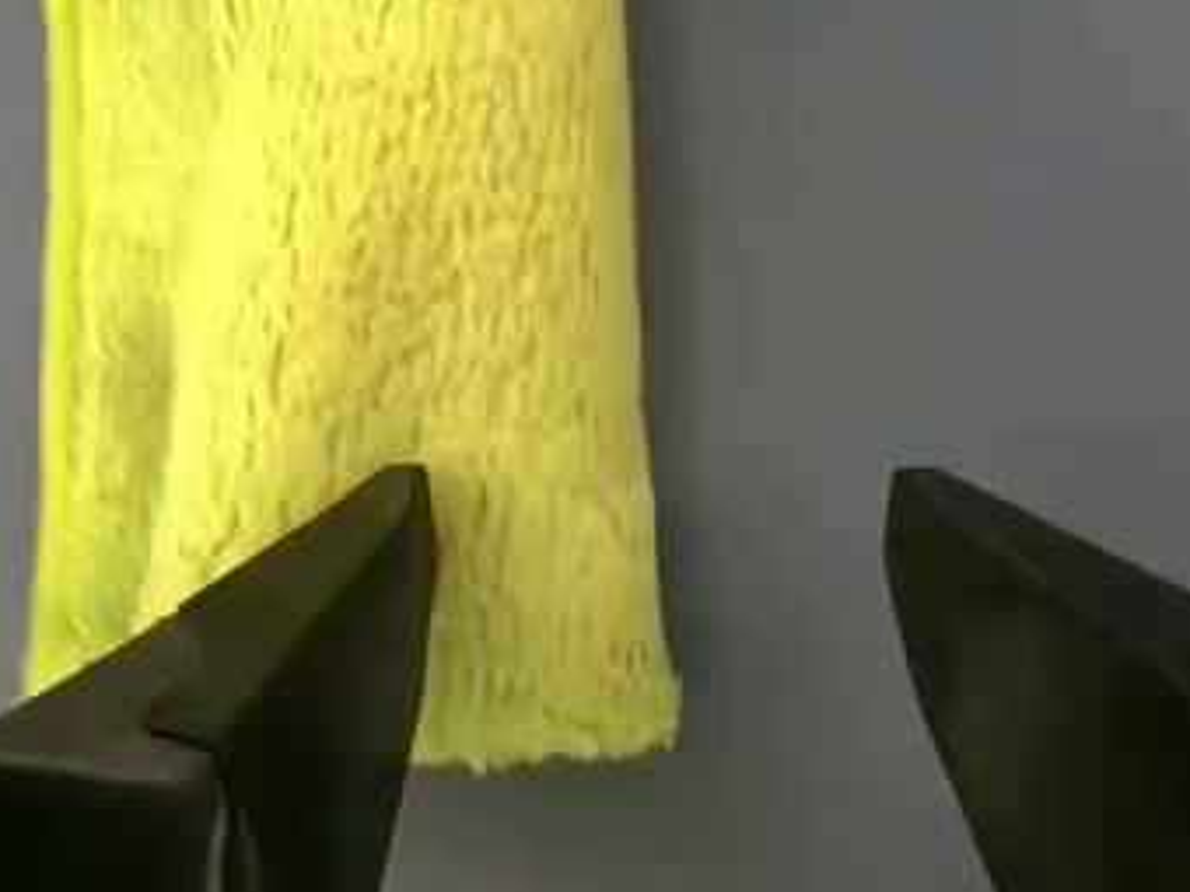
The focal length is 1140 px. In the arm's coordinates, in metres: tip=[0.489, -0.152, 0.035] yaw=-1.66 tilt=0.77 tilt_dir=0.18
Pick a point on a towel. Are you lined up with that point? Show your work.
Towel: pixel (369, 285)
Going straight down, the gripper lands at: (671, 545)
Error right in the image ≈ -0.027 m
Error up in the image ≈ 0.025 m
Image right, in the arm's axes = (cos(yaw), sin(yaw)) = (cos(-1.66), sin(-1.66)) = (-0.089, -0.996)
Image up, in the arm's axes = (-sin(yaw), cos(yaw)) = (0.996, -0.089)
Move = error right * image right + error up * image up = -0.027 * (-0.089, -0.996) + 0.025 * (0.996, -0.089) = (0.027, 0.025) m
Goal = tip + move = (0.489, -0.152) + (0.027, 0.025) = (0.516, -0.127) m
Length of the move = sqrt(0.027^2 + 0.025^2) = 0.037 m
Lined up (within 0.02 m)? 0.037 >= 0.02, so no
